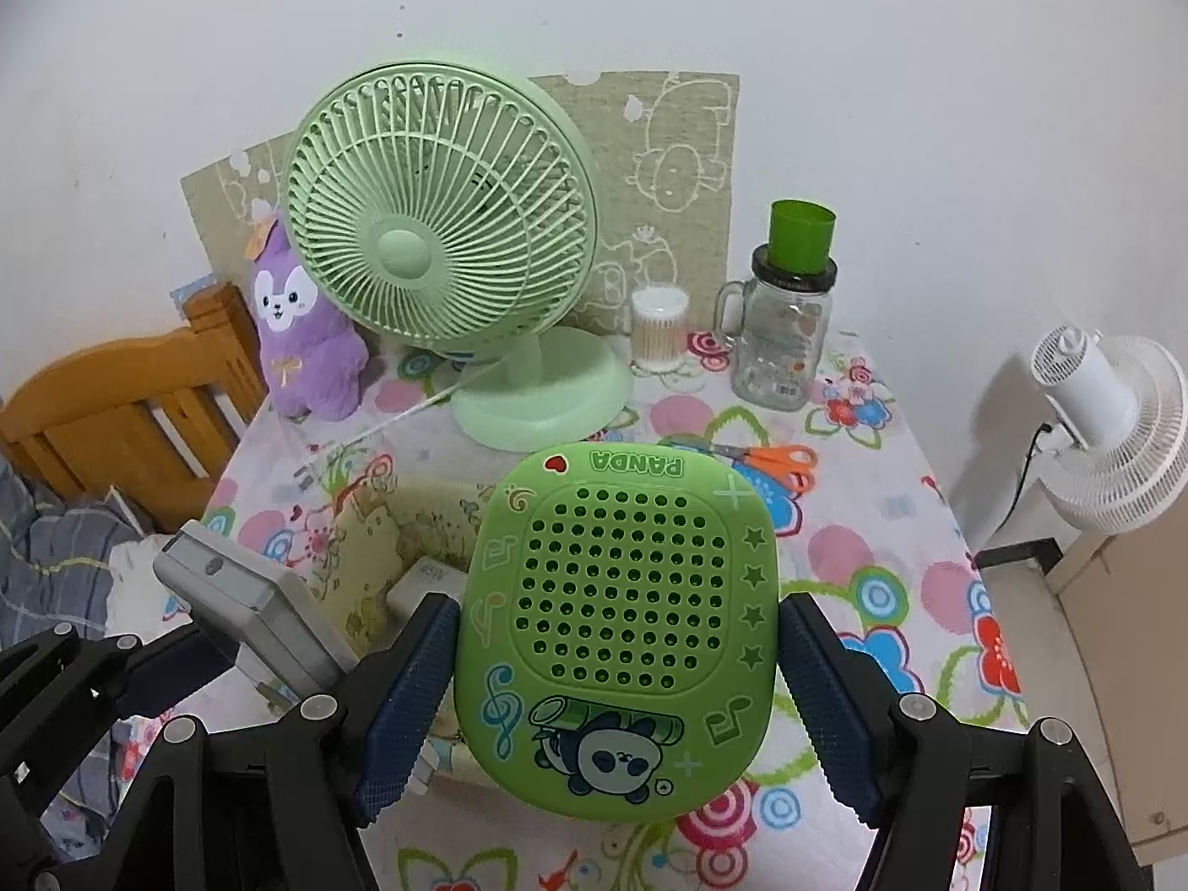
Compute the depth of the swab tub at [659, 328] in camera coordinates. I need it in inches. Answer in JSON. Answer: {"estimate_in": 18.8}
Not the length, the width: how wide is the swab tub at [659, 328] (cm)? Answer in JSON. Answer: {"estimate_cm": 5.3}
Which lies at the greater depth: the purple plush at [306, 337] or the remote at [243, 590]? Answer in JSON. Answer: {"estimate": "purple plush"}
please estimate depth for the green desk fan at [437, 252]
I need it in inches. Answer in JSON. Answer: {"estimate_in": 10.4}
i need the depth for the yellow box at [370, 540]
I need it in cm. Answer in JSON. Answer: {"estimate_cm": 30.3}
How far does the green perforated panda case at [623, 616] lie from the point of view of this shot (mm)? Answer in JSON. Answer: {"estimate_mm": 114}
